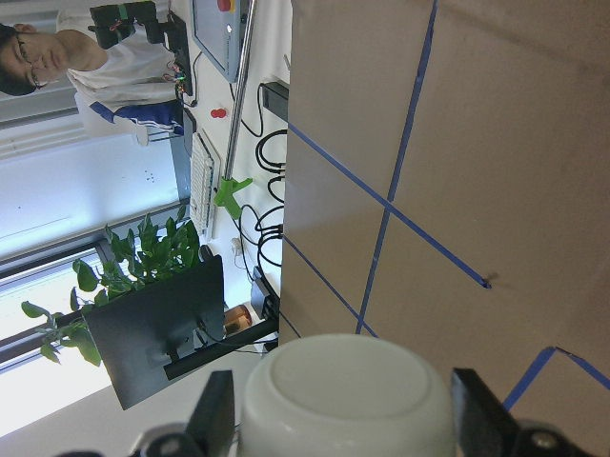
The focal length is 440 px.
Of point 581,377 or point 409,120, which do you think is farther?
point 409,120

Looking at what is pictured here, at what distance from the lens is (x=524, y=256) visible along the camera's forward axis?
0.426 m

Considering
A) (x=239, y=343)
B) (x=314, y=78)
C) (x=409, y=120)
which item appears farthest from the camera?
(x=239, y=343)

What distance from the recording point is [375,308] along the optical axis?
0.683m

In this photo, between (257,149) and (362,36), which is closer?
(362,36)

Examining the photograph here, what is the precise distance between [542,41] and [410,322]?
0.392m

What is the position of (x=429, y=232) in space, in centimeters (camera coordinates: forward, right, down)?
(52.3, 14.4, 0.5)

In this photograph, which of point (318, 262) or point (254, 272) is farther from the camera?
point (254, 272)

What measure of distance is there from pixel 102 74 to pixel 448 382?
1.342 metres

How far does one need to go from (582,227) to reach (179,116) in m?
1.461

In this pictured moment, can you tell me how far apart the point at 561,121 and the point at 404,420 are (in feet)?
1.046

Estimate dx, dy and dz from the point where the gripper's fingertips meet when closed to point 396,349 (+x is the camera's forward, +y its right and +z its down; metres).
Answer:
(-0.002, 0.020, -0.014)

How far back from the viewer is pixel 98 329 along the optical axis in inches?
36.73

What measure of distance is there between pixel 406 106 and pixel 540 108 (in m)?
0.152

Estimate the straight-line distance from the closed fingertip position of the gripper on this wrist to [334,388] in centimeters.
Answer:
2.1

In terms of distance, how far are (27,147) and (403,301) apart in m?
3.432

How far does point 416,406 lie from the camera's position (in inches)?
5.20

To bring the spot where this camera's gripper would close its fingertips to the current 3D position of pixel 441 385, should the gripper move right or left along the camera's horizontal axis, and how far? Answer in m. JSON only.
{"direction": "right", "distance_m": 0.031}

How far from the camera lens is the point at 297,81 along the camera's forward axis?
644 millimetres

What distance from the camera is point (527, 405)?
1.600 ft

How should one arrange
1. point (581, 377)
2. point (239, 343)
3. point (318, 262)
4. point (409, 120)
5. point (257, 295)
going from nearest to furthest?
point (581, 377) < point (409, 120) < point (318, 262) < point (239, 343) < point (257, 295)

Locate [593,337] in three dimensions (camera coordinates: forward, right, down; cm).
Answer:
(39.4, 25.6, 9.7)

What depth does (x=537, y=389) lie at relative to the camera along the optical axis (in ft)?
1.541

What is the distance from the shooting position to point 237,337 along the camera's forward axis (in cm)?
118.9

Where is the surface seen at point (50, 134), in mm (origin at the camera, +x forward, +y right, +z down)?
(3237, -1874, -688)

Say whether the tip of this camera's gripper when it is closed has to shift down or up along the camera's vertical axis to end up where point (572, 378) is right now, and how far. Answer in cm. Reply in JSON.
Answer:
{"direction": "down", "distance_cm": 8.8}

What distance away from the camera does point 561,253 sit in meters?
0.391
